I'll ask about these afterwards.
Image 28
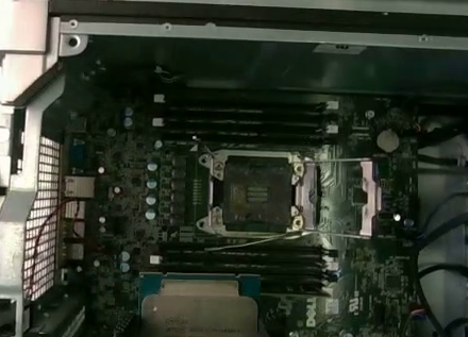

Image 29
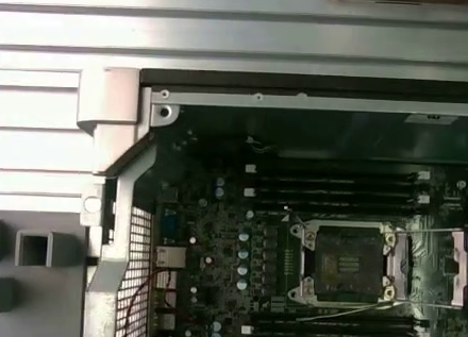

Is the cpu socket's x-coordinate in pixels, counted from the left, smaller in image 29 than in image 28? no
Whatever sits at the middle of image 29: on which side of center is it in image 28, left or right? left
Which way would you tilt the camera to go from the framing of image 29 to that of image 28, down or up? down
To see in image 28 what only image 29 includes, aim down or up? up
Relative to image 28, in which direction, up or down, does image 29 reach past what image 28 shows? up
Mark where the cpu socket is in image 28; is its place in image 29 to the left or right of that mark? right
